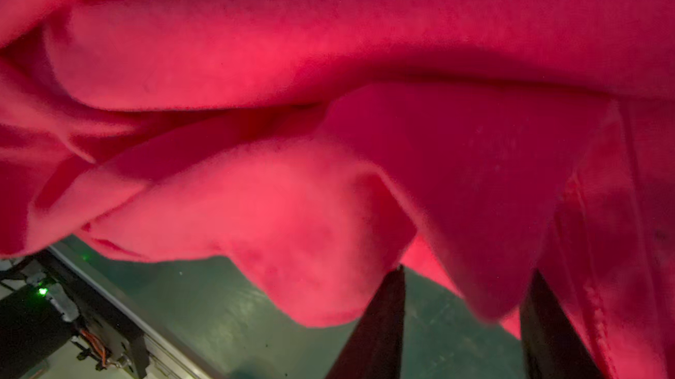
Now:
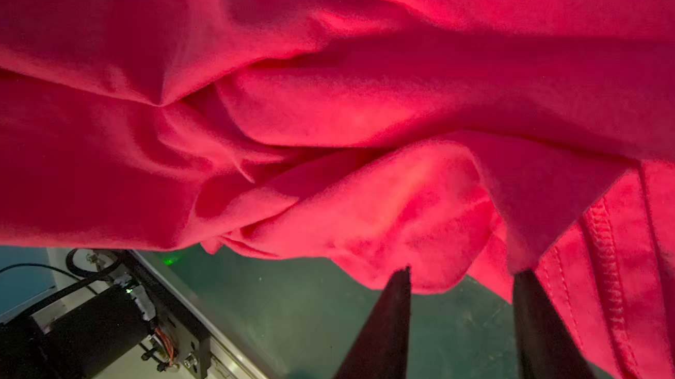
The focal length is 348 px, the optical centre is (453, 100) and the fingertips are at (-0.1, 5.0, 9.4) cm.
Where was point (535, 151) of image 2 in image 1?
[481, 100]
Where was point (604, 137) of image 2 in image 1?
[580, 67]
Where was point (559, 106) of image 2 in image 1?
[510, 28]
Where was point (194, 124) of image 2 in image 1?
[6, 85]
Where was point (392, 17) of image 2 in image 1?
out of view
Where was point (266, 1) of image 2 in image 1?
out of view
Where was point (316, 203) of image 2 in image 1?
[174, 190]
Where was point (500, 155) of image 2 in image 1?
[428, 123]
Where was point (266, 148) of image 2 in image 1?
[105, 114]
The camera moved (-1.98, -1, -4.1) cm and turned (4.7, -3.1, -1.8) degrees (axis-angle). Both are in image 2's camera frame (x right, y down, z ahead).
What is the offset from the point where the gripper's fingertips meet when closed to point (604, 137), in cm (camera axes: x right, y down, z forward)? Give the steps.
Match in image 1: (580, 67)
Lens distortion: small, but non-square pixels can throw off triangulation
Depth by eye: about 11.6 cm
Right of the camera = (x - centre x) * depth / focal length = (604 - 453) * 11.6 / 348 = 5.0 cm
Down from the camera = (y - centre y) * depth / focal length = (137 - 100) * 11.6 / 348 = 1.2 cm
From the fingertips = (right, down, depth) - fingertips = (5.0, 1.2, 11.6) - (-0.1, 5.0, 9.4) = (5.1, -3.8, 2.2) cm
Is that point where the fingertips would close? no
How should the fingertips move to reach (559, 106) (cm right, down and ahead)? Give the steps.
Match in image 1: (510, 28)
Lens distortion: small
Corrected for the turn = (510, 28) rotated by (-4.7, 3.1, 1.8) degrees = (530, 59)
Parallax in y = 59 - 106 = -47 px
Pixels from centre = 59 - 100 = -41 px
Depth = (focal length * move down - pixels from centre * move ahead) / parallax = (348 * (-1) - (-41) * (-4.1)) / (-47) = (-348 - 168.1) / (-47) = -516.1 / (-47) = 11.0 cm
Right of the camera = (x - centre x) * depth / focal length = (559 - 453) * 11.0 / 348 = 3.4 cm
Down from the camera = (y - centre y) * depth / focal length = (106 - 100) * 11.0 / 348 = 0.2 cm
From the fingertips = (right, down, depth) - fingertips = (3.4, 0.2, 11.0) - (-0.1, 5.0, 9.4) = (3.5, -4.8, 1.6) cm
Is that point where the fingertips would close? no
